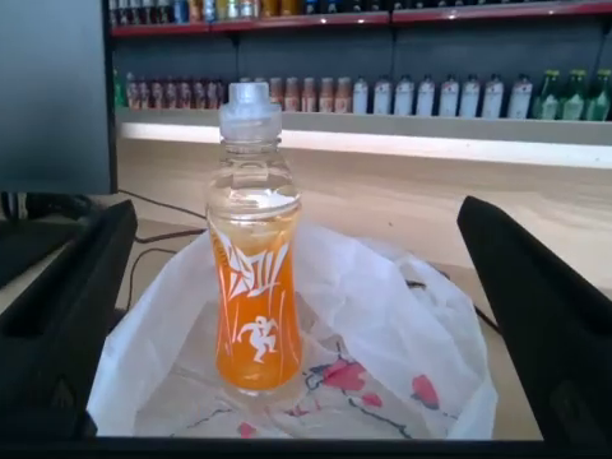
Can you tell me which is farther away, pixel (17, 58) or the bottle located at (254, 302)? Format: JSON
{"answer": "pixel (17, 58)"}

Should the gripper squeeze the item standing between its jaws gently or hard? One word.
Gently

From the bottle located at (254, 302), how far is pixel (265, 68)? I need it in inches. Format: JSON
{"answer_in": 72.0}

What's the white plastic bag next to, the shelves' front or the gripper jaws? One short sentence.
The white plastic bag is next to the gripper jaws.

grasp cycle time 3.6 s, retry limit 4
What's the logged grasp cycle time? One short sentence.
The grasp cycle time is 3.6 s.

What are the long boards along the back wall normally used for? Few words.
Storing and displaying items

